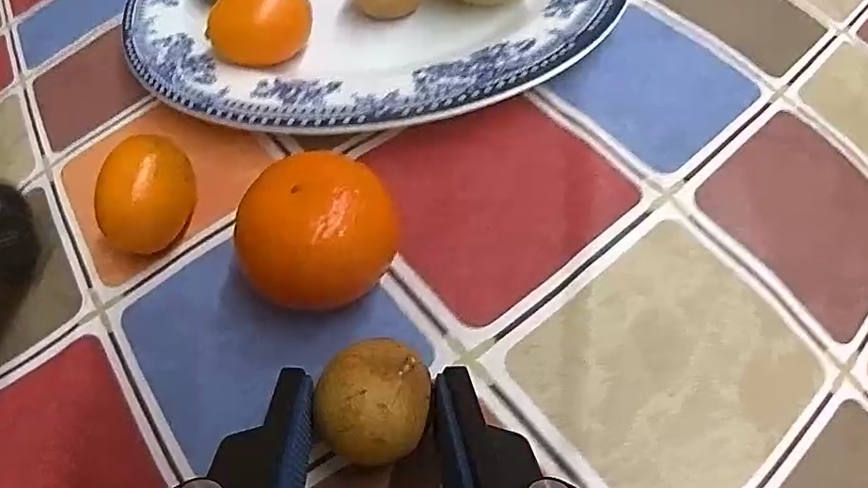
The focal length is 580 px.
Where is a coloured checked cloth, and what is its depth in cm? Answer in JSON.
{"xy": [646, 382], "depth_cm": 12.7}
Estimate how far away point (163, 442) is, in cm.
13.6
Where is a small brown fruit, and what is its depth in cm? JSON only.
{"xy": [371, 402], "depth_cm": 10.7}
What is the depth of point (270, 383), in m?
0.141
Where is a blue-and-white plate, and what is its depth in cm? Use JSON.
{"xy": [552, 61], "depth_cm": 16.8}
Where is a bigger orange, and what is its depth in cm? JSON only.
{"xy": [318, 229], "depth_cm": 12.8}
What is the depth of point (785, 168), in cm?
15.2
